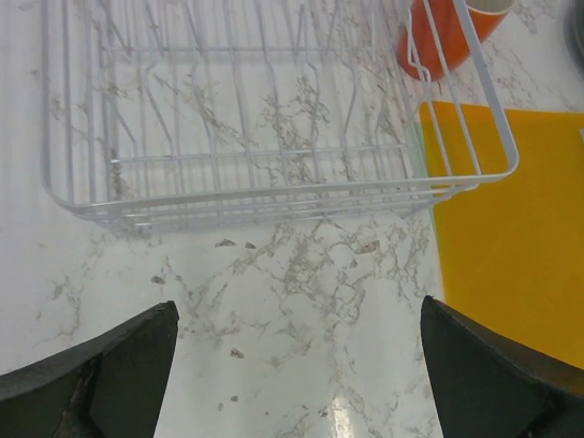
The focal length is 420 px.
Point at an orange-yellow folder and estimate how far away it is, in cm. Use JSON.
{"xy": [540, 244], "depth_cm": 41.0}
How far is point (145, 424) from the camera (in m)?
0.119
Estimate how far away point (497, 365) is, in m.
0.090
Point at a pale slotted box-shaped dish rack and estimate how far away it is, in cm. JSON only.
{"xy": [204, 113], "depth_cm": 38.5}
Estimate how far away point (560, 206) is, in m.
0.426
